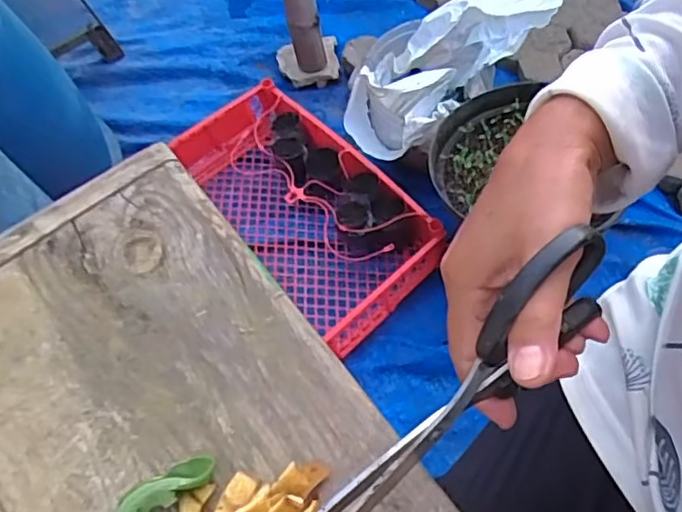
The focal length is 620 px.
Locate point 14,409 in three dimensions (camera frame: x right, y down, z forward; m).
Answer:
(-0.147, 0.069, 0.337)

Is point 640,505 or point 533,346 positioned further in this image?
point 640,505

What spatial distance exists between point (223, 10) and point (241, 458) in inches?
59.38

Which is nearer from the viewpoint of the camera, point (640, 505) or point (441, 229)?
point (640, 505)

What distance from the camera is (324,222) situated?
1.197 meters

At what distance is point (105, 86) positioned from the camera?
150.3 cm

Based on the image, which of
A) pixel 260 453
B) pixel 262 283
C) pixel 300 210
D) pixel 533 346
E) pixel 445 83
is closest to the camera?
pixel 533 346

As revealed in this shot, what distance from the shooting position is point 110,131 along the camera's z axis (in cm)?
140.1

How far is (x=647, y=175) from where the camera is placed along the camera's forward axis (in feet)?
0.911

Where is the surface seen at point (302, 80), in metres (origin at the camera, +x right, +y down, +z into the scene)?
(-0.076, -0.387, 1.360)

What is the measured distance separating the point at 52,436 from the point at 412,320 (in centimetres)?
79.3

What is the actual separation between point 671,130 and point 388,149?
909mm

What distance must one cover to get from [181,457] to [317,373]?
6.8 cm

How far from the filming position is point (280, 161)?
1174 millimetres

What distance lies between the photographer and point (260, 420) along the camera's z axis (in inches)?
12.15

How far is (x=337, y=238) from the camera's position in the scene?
1.178 m

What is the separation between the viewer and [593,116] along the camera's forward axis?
25.9 cm

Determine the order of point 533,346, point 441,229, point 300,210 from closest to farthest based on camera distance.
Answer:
point 533,346, point 441,229, point 300,210

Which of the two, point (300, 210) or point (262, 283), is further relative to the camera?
point (300, 210)

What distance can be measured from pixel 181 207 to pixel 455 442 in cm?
74.4

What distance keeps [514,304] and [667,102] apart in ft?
0.452

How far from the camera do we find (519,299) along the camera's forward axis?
23.2 cm

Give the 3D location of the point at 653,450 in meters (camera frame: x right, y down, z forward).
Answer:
(0.191, 0.119, 0.357)
